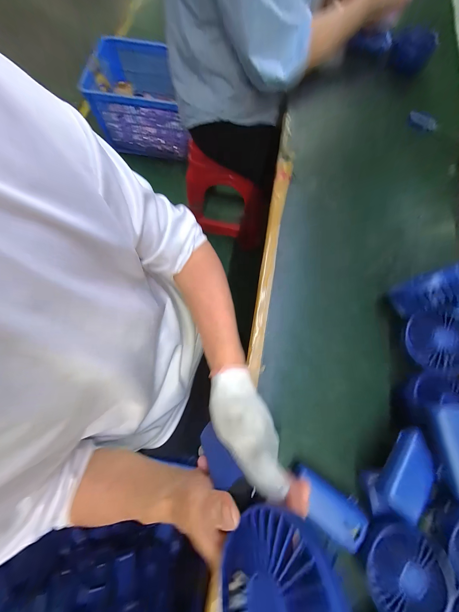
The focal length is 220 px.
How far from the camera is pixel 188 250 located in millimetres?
290

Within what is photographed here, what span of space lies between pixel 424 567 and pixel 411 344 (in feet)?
0.816

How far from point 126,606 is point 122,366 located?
710 millimetres

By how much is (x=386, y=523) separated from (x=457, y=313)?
0.286m

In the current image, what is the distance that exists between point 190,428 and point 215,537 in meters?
0.237

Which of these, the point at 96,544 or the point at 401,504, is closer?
the point at 401,504

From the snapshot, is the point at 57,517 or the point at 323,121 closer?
the point at 57,517

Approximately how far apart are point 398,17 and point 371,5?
0.231ft

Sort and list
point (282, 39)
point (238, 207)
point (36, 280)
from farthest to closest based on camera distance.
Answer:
point (238, 207)
point (282, 39)
point (36, 280)

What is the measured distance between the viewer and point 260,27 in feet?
1.257

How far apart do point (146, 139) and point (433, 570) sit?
173.6cm

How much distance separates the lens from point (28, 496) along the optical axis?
22.1 cm

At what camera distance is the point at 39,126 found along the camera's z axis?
141 millimetres

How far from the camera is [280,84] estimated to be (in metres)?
0.500

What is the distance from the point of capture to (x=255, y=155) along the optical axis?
2.383 feet

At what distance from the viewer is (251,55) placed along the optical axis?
17.23 inches

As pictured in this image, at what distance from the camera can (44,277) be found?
15.6cm

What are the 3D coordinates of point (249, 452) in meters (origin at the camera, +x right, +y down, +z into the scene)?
(0.018, 0.128, 0.189)

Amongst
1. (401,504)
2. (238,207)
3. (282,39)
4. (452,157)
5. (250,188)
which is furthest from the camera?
(238,207)

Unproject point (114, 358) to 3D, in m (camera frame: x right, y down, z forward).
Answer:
(-0.138, 0.063, 0.261)

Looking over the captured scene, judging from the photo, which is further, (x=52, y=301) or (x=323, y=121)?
(x=323, y=121)

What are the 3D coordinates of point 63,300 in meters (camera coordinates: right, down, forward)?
(-0.133, -0.004, 0.173)

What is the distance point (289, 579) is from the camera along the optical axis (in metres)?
0.128
